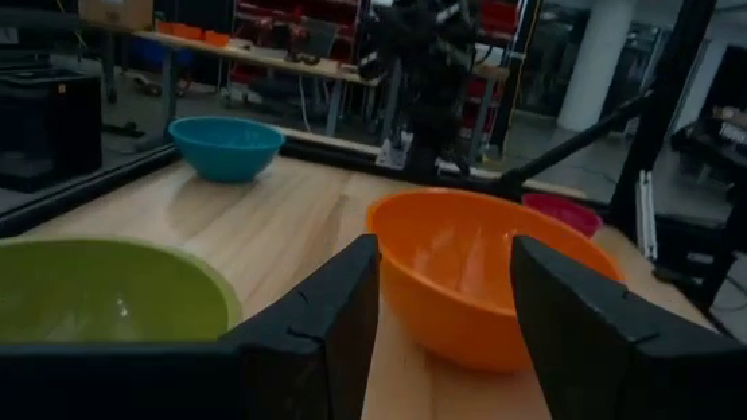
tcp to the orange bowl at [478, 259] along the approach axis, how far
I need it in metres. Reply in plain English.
The approach depth from the fingertips to the orange bowl at [478, 259] is about 0.302 metres.
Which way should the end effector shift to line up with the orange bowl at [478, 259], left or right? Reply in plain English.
Relative to the end effector, the orange bowl at [478, 259] falls on the right.
